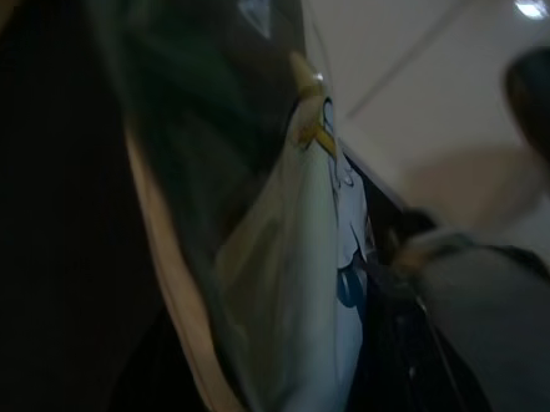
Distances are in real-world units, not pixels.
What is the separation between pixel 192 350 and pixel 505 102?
555 mm

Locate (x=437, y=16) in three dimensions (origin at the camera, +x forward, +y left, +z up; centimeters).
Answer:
(52.6, -16.5, 19.3)

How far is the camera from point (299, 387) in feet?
0.22

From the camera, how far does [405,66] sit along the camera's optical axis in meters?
0.53

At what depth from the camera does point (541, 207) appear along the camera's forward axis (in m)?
0.56

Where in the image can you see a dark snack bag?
(267, 238)

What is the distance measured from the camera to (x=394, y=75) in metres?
0.54

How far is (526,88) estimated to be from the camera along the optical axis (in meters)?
0.54

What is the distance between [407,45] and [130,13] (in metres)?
0.51

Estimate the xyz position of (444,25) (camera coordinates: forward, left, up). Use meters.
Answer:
(0.526, -0.173, 0.184)

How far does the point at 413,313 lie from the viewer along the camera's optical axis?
78 millimetres

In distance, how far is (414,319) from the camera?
0.08m

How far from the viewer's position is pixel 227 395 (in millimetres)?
65
